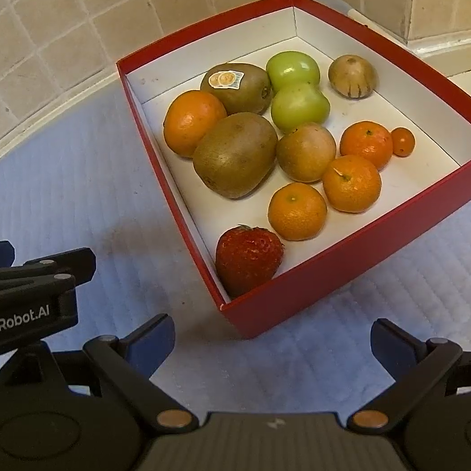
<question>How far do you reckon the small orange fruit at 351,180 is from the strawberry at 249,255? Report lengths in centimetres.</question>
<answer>About 8.4 cm.</answer>
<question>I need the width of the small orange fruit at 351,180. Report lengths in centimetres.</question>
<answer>4.0 cm or so.</answer>
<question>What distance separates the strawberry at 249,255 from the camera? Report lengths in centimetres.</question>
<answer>I'd estimate 19.8 cm.</answer>
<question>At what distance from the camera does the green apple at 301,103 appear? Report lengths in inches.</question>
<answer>It's roughly 9.8 in from the lens.</answer>
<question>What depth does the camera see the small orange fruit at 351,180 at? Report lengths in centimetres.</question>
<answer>I'd estimate 21.7 cm.</answer>
